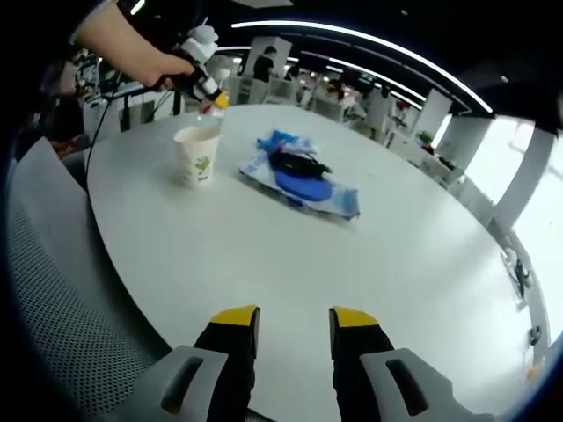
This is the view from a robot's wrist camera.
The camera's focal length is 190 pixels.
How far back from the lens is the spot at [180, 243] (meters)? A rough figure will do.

0.19

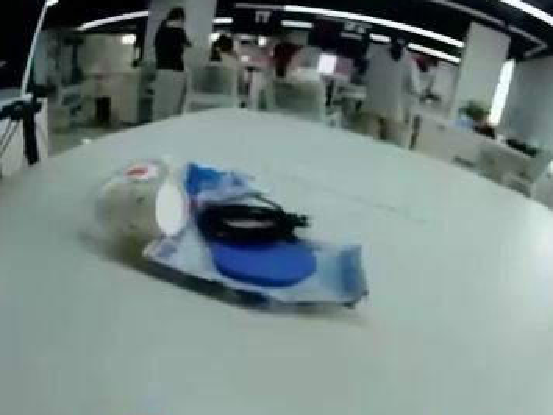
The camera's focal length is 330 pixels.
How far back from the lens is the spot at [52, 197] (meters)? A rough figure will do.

0.43

